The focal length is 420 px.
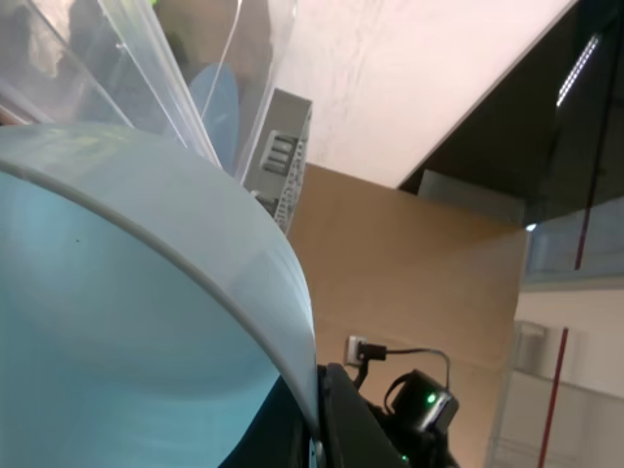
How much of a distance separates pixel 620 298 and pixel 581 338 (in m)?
0.595

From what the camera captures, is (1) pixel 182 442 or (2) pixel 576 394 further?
(2) pixel 576 394

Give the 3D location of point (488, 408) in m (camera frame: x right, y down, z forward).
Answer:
(0.472, 0.469, 1.127)

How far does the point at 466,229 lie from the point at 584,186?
305 millimetres

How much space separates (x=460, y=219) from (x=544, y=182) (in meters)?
0.240

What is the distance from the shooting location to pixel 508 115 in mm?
748

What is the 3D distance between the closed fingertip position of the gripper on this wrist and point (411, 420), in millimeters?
500

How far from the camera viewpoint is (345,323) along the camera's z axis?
3.774ft

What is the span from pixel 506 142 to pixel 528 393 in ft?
8.742

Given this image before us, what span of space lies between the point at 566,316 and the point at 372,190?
60.94 inches

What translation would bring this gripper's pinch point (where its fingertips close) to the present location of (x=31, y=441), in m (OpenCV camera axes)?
(-0.090, 0.034, 0.041)

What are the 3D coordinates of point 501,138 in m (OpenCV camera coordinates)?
(0.374, -0.189, 0.836)

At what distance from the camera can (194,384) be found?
0.156 meters

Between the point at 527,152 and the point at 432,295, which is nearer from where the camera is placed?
the point at 527,152

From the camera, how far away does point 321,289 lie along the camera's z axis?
1.163 metres

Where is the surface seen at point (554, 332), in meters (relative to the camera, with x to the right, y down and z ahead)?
(1.437, 0.582, 2.496)

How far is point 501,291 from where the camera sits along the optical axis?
118.1 centimetres

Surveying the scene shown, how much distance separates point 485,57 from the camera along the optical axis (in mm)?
606

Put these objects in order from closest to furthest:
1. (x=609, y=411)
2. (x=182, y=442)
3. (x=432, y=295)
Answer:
(x=182, y=442)
(x=432, y=295)
(x=609, y=411)

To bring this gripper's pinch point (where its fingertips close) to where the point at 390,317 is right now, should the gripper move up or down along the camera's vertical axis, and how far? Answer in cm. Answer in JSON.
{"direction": "down", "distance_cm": 19.5}

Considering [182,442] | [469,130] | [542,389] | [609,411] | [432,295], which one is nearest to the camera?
[182,442]

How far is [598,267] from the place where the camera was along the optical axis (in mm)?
1828

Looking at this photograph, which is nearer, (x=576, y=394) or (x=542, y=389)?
(x=576, y=394)

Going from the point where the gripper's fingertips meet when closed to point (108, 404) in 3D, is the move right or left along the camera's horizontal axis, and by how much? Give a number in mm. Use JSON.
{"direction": "left", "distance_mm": 72}

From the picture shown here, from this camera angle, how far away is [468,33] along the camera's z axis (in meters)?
0.566

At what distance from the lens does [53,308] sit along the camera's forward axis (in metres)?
0.147

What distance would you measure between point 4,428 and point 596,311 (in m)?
2.297
